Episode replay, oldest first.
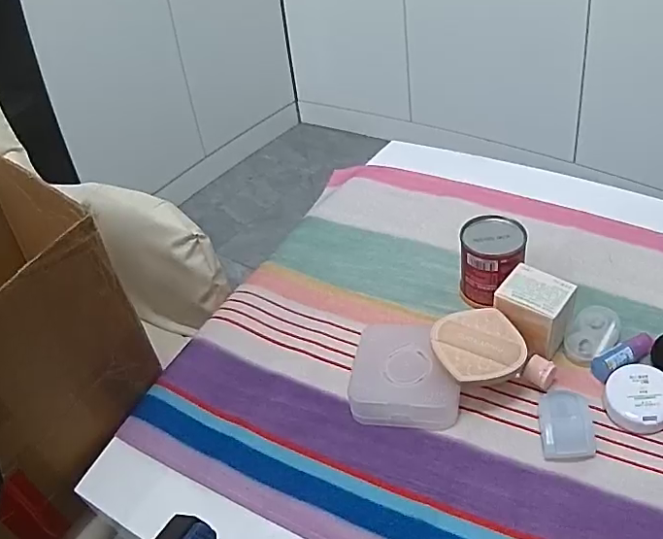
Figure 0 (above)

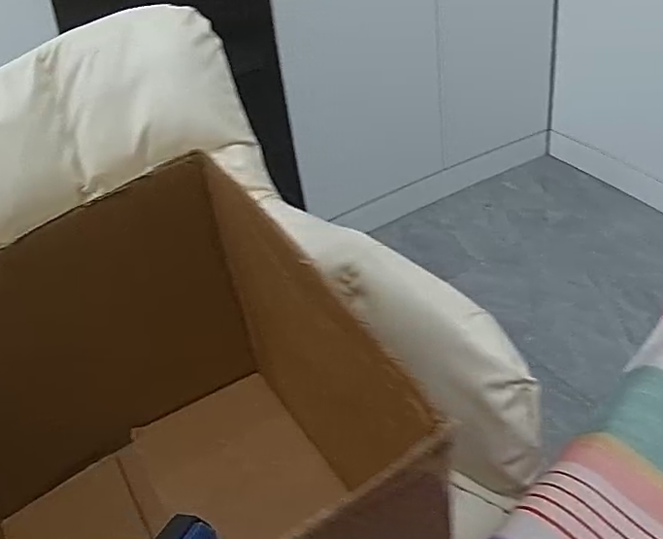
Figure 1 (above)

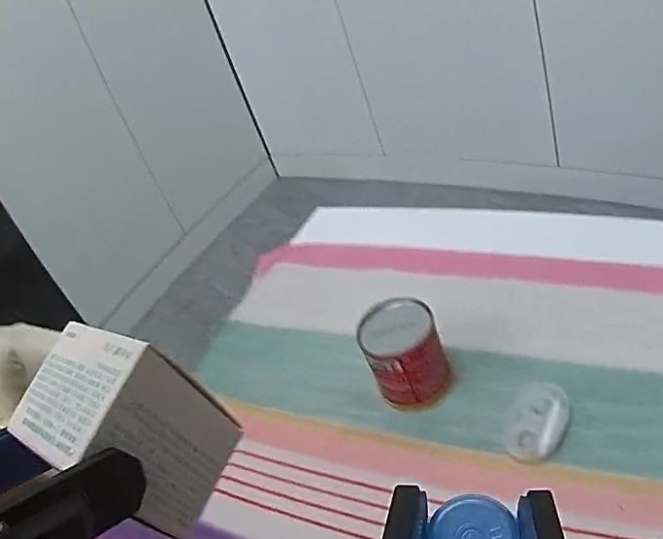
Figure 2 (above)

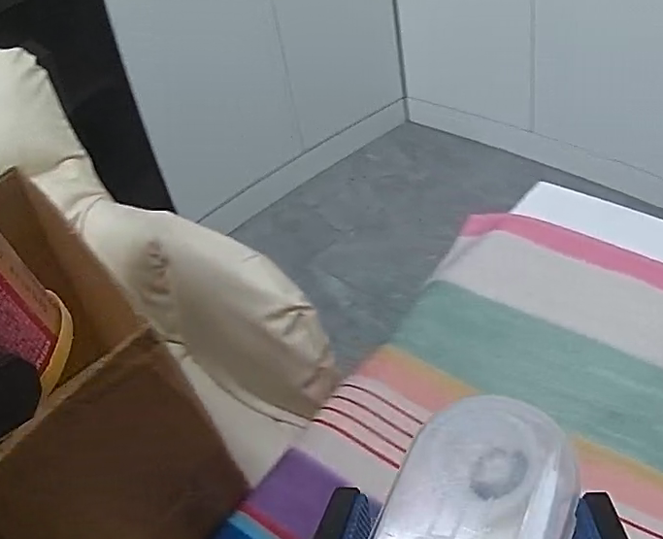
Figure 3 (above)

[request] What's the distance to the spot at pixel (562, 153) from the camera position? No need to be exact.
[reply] 137 centimetres
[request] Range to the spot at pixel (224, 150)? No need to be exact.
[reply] 137 centimetres
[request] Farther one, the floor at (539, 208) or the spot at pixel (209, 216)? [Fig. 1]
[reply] The floor at (539, 208)
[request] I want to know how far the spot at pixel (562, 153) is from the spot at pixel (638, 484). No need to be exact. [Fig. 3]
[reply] 119 centimetres
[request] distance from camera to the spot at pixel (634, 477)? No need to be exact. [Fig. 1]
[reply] 34 centimetres
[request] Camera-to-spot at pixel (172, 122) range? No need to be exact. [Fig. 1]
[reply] 56 centimetres
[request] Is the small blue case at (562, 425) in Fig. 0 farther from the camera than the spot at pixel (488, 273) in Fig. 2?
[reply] No
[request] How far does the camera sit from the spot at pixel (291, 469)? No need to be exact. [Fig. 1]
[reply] 45 centimetres
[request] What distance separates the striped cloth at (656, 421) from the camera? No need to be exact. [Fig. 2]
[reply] 34 centimetres
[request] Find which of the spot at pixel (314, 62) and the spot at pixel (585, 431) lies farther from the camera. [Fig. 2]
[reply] The spot at pixel (314, 62)
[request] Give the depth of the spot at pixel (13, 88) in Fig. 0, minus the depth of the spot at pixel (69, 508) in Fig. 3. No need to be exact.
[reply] 86 centimetres
